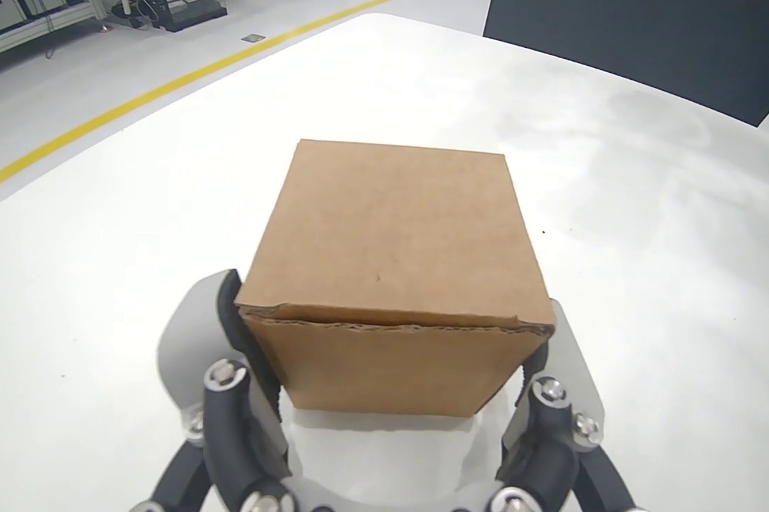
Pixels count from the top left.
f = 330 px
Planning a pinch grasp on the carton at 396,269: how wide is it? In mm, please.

84 mm

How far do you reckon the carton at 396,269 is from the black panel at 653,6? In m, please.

1.048 m

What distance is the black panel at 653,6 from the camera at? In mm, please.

678 mm

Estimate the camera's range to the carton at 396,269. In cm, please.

9.5 cm

